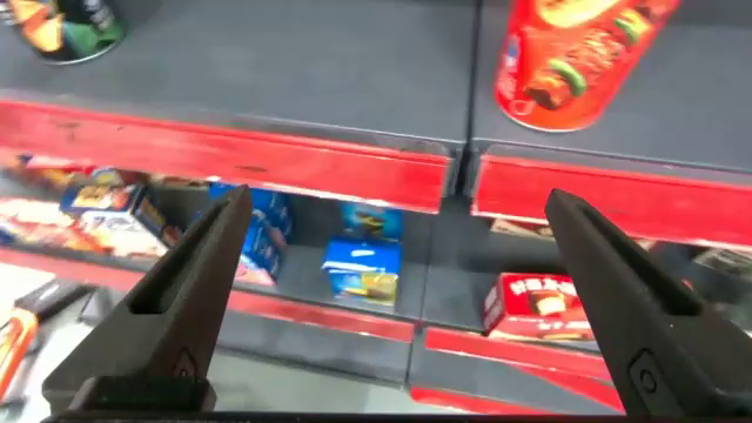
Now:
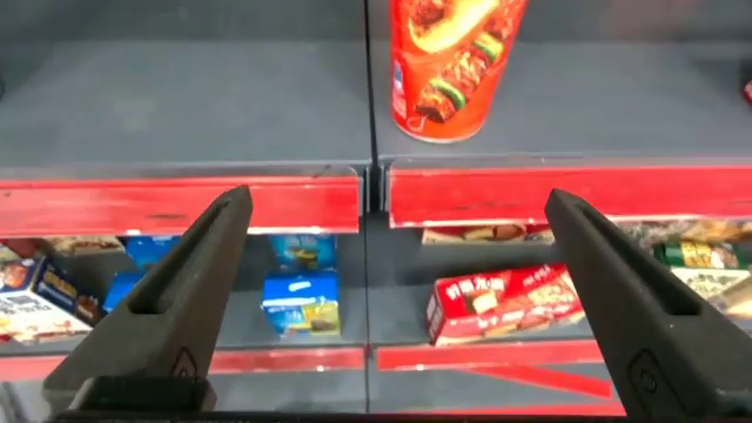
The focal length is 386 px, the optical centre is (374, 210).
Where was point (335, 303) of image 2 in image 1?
[394, 276]
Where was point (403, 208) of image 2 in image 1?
[489, 196]
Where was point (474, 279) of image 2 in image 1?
[543, 278]
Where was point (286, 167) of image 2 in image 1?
[373, 136]
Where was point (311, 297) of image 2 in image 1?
[373, 267]
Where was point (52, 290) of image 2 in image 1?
[146, 217]
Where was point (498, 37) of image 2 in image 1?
[647, 15]
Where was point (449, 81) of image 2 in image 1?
[572, 63]
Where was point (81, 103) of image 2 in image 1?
[188, 47]
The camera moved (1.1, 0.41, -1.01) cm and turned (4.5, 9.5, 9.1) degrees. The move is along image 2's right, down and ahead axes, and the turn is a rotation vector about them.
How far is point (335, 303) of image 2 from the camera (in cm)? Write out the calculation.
Same point in image 1: (394, 276)
Lens distortion: small
Without the rotation = (394, 276) rotated by (-4.5, -9.5, -9.1) degrees = (343, 309)
Disparity in x = 343 - 335 = 8 px, too small to triangulate
Depth by eye ≈ 45.9 cm
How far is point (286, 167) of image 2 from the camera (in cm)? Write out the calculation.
Same point in image 1: (373, 136)
Lens distortion: small
Without the rotation = (373, 136) rotated by (-4.5, -9.5, -9.1) degrees = (300, 172)
Disparity in x = 300 - 286 = 14 px
Pixels from centre = 300 - 374 = -74 px
Depth = (focal length · move right - pixels from centre · move ahead) / disparity = (386 · 1.1 - (-74) · (-1.01)) / 14 = (424.6 - 74.74) / 14 = 349.86 / 14 = 25.0 cm
